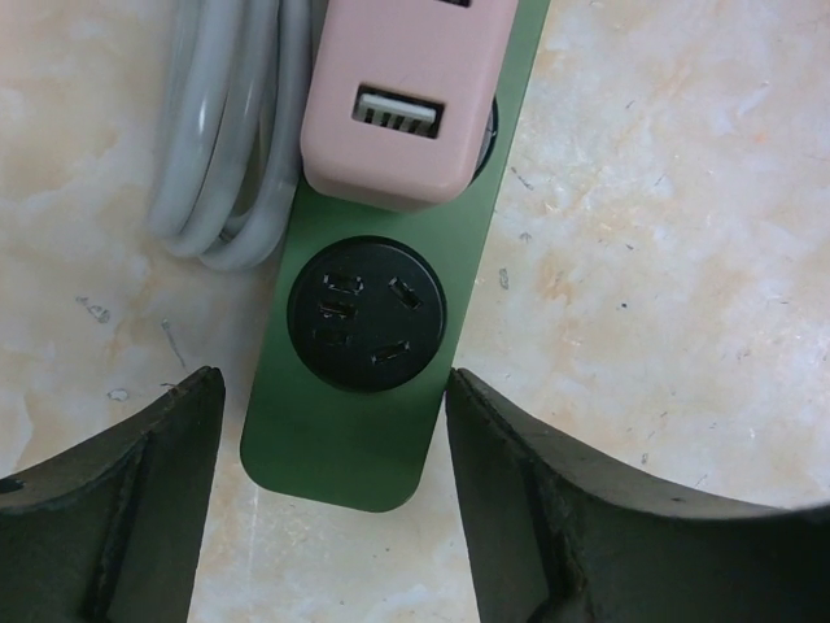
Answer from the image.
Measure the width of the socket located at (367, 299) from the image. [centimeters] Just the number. 4
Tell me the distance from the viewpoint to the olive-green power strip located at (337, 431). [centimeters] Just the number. 13
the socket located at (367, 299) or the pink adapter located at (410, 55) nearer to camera pink adapter
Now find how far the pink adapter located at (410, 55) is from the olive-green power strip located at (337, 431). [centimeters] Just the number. 9
